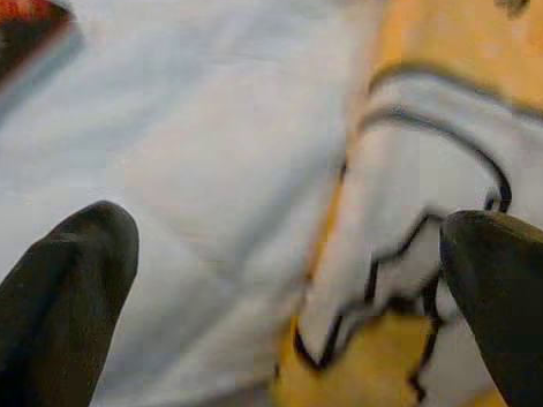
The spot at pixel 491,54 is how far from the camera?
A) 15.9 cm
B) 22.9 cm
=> B
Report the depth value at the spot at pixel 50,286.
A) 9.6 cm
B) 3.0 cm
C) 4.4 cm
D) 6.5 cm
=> D
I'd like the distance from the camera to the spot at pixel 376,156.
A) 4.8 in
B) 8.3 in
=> B
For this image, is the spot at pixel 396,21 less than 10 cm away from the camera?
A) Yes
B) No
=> B
